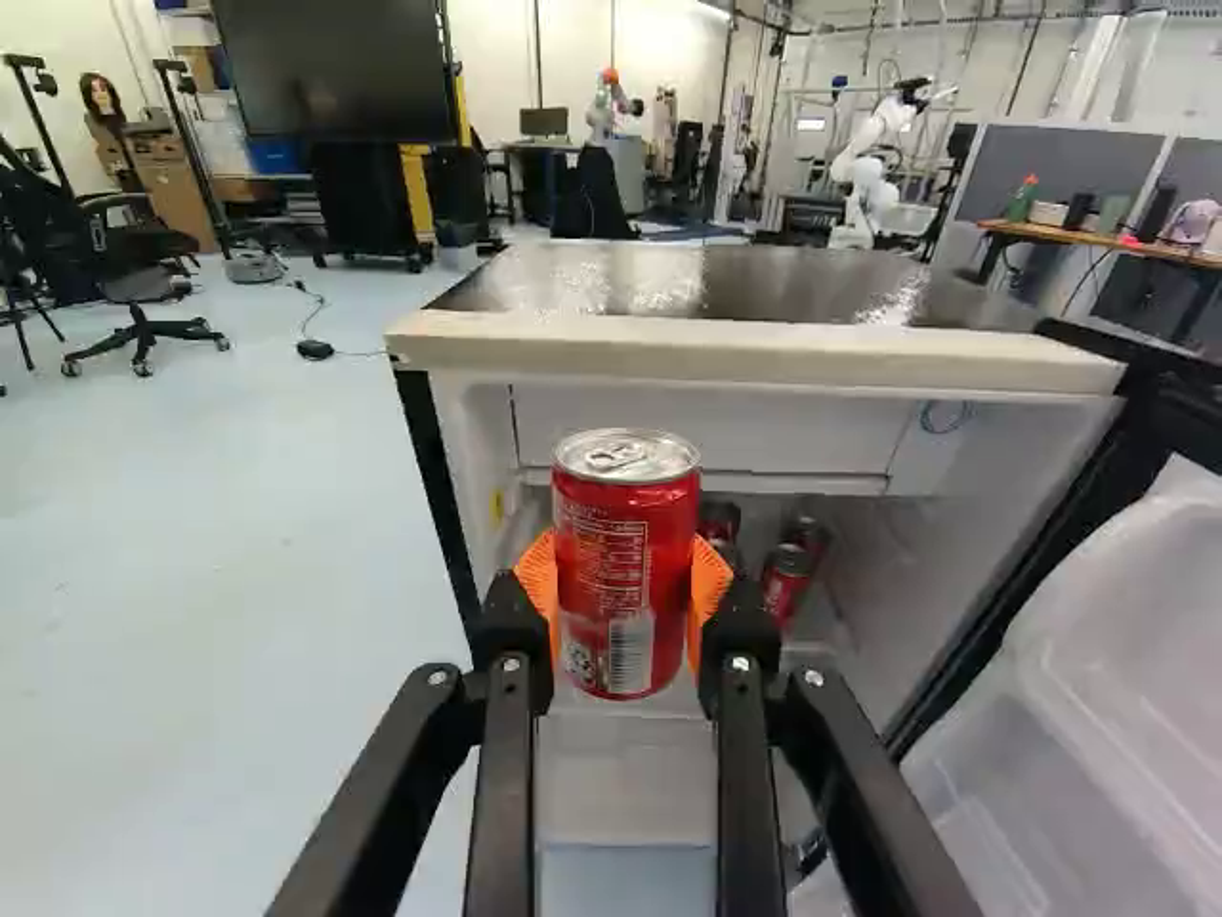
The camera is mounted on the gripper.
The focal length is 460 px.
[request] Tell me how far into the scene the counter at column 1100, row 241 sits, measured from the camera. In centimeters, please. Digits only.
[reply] 203
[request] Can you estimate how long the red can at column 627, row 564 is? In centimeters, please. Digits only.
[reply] 10
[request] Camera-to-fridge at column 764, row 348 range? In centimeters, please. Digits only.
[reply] 26
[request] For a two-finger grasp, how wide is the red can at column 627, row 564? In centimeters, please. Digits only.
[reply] 5
